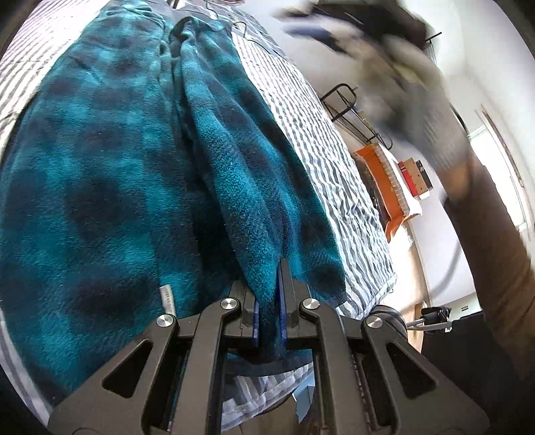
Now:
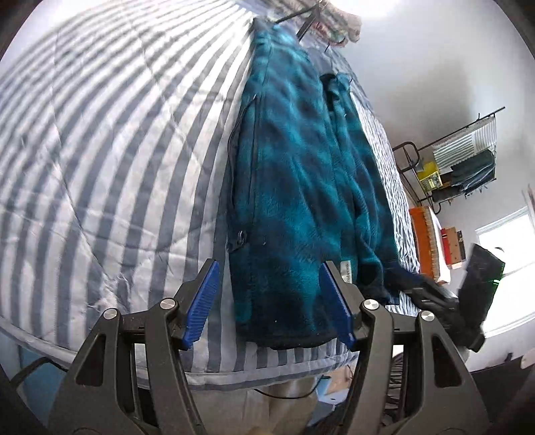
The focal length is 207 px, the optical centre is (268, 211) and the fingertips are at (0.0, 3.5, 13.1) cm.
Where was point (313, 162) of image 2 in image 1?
[99, 135]
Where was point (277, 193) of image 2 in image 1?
[7, 218]
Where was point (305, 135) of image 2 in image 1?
[104, 100]
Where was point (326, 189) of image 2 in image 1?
[111, 169]
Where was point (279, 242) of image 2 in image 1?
[6, 294]
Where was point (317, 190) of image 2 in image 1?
[92, 178]
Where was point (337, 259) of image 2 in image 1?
[145, 286]
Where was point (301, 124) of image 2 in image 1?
[98, 90]
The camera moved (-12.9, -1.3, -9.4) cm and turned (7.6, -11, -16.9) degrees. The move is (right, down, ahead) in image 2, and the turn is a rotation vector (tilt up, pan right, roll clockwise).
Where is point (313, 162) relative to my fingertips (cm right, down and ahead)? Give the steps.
Match in image 1: (99, 135)
Lens distortion: too large to triangulate
Depth by eye ≈ 22.4 cm
Right of the camera ≈ 5.1 cm
Down from the camera ≈ -5.5 cm
Offset = (right, down, depth) - fingertips = (5.1, -5.5, 22.4) - (0.0, 3.5, 13.1) = (5.1, -9.0, 9.3) cm
If I closed now, would that point be between the fingertips? no
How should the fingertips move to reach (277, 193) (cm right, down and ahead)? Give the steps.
Match in image 1: (7, 218)
Lens distortion: too large to triangulate
Depth by eye ≈ 16.1 cm
Right of the camera = (x - centre x) * depth / focal length = (277 - 268) * 16.1 / 207 = 0.7 cm
Down from the camera = (y - centre y) * depth / focal length = (193 - 211) * 16.1 / 207 = -1.4 cm
Offset = (right, down, depth) - fingertips = (0.7, -1.4, 16.1) - (0.0, 3.5, 13.1) = (0.7, -4.9, 3.0) cm
If I closed now, would that point be between the fingertips? no
